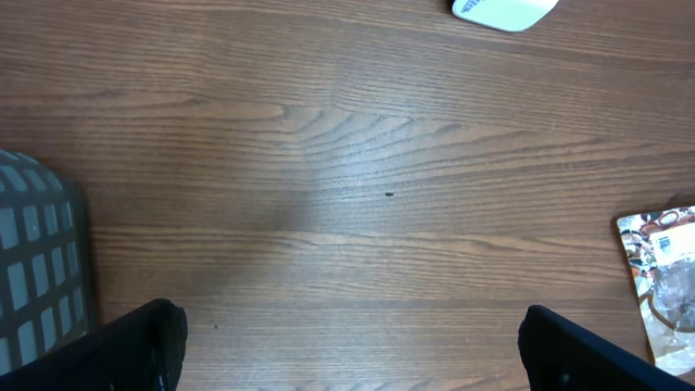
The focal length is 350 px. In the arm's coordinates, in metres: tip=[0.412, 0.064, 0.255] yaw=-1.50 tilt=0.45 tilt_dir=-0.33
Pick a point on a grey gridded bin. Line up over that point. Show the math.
Grey gridded bin: at (47, 302)
Going straight down, the gripper lands at: (299, 219)
Gap right in the image ~ -0.170 m
Gap up in the image ~ -0.043 m
Image right, in the arm's axes = (cos(yaw), sin(yaw)) = (cos(-1.50), sin(-1.50)) = (0.071, -0.997)
Image up, in the arm's axes = (-sin(yaw), cos(yaw)) = (0.997, 0.071)
Move = gap right * image right + gap up * image up = -0.170 * (0.071, -0.997) + (-0.043) * (0.997, 0.071) = (-0.055, 0.166) m
New position = tip + move = (0.412, 0.064) + (-0.055, 0.166) = (0.357, 0.230) m
Distance to move = sqrt((-0.055)**2 + 0.166**2) = 0.175 m
Lined up before moving (within 0.02 m)? 0.175 >= 0.02, so no
